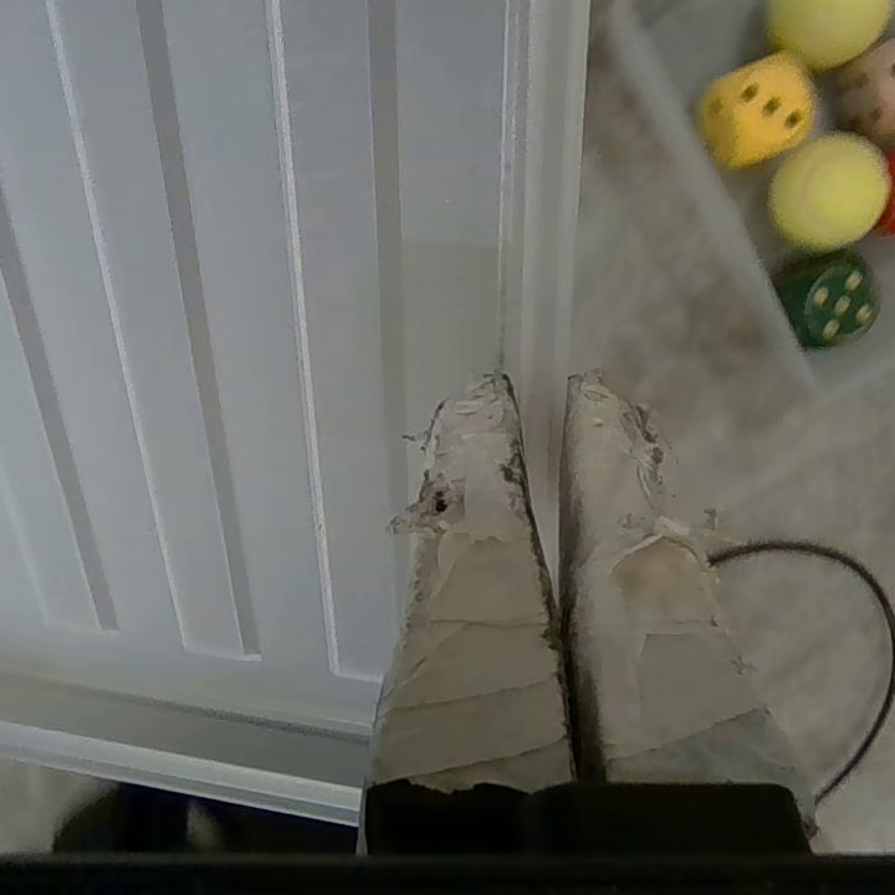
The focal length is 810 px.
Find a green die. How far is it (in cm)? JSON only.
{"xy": [821, 284], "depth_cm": 48.6}
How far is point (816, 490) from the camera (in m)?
0.579
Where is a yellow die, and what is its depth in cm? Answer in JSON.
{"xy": [755, 110], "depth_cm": 45.7}
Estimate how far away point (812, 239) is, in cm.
48.7
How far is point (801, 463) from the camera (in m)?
0.573
